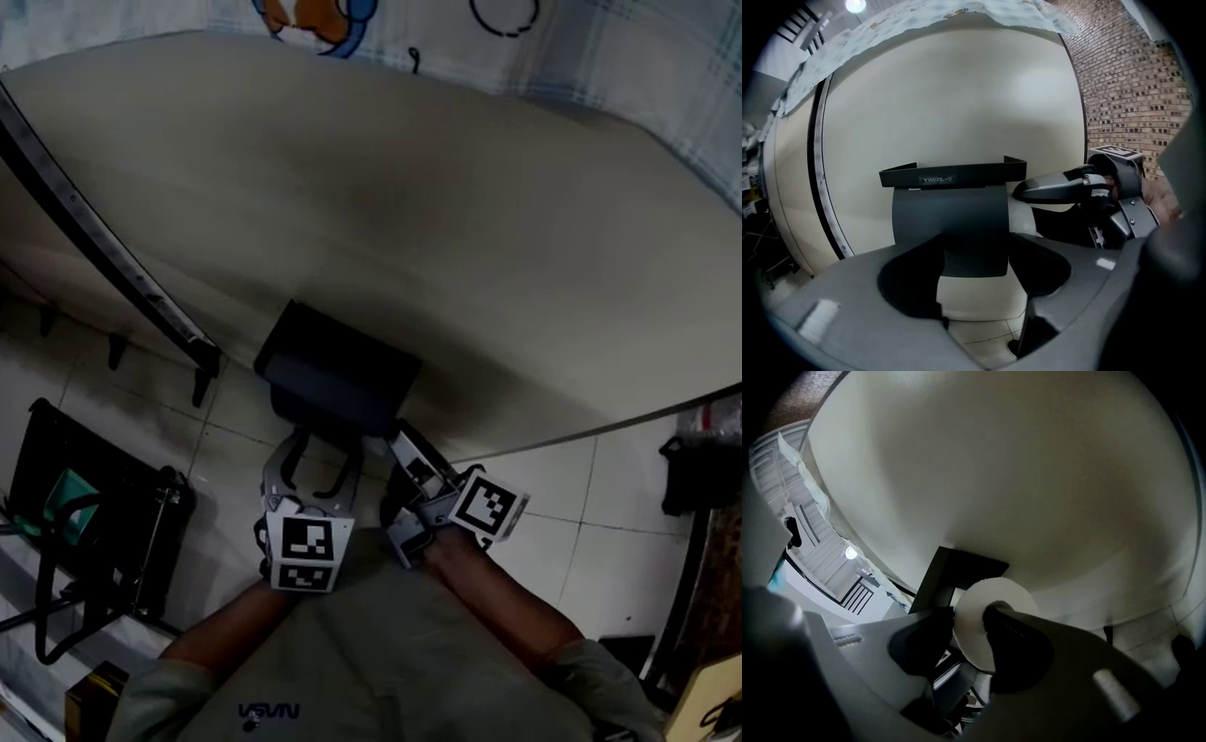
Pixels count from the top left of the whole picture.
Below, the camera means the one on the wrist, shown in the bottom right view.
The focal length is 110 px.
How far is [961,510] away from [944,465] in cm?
3.8

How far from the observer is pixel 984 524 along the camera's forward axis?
9.5 cm

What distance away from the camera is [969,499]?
0.08 m

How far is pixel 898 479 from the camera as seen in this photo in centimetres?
8.0

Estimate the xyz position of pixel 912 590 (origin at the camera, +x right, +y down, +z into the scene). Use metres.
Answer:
(-0.439, 0.259, 0.716)

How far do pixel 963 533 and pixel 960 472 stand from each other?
59 millimetres

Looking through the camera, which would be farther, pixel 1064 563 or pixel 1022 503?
pixel 1064 563

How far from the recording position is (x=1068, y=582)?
0.388 feet

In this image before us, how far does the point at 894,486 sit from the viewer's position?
3.44 inches

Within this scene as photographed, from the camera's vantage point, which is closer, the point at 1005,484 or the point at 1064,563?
the point at 1005,484

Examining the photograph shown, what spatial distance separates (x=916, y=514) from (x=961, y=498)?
0.201ft

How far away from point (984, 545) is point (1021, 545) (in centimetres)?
3.8

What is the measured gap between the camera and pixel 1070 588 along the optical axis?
0.417ft

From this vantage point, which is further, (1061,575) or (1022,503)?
(1061,575)

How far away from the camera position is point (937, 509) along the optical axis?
0.10 metres

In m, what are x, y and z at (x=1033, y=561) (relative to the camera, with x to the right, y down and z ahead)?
(0.066, 0.007, 0.111)

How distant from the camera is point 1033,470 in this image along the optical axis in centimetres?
5.0

